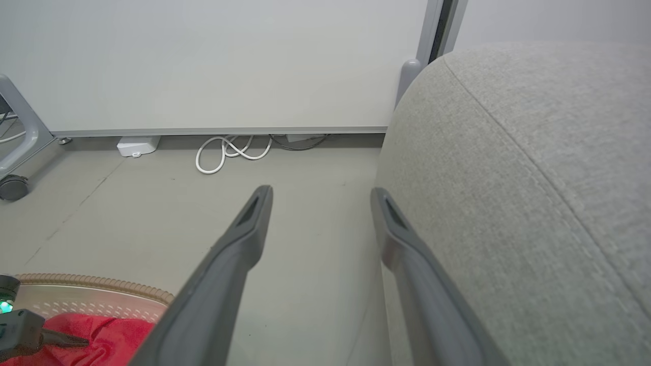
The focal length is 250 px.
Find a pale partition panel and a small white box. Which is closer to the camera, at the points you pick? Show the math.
Pale partition panel: at (203, 66), depth: about 53.2 cm
Small white box: at (136, 147), depth: about 67.7 cm
Comparison: 53.2 < 67.7
Closer: pale partition panel
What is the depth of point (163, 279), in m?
0.429
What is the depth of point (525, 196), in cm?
11.7
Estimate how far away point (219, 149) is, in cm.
69.9
